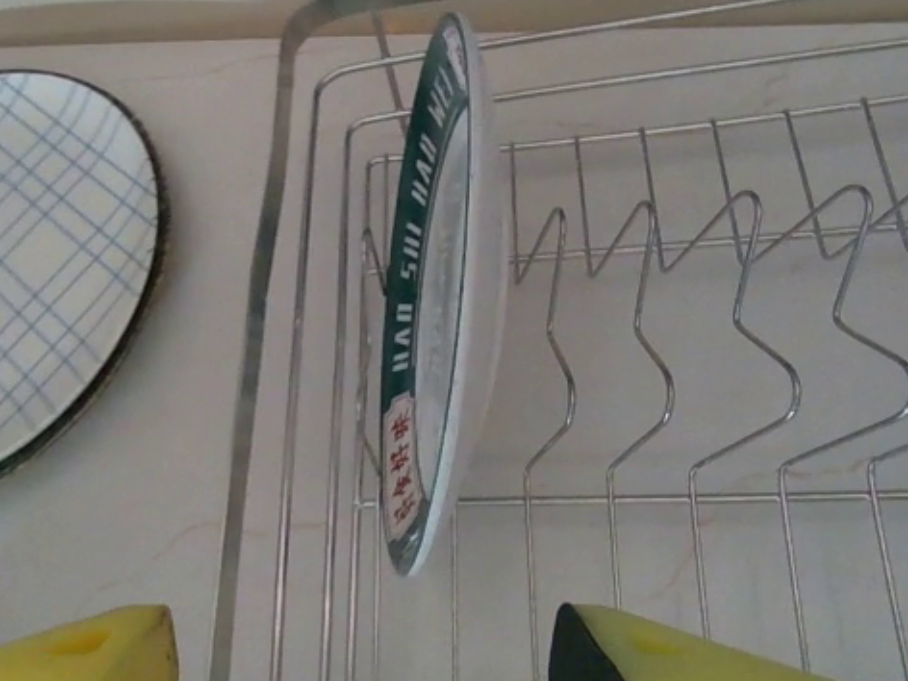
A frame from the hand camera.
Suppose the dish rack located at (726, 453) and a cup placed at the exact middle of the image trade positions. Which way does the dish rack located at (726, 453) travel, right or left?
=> Left
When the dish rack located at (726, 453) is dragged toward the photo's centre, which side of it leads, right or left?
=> Left
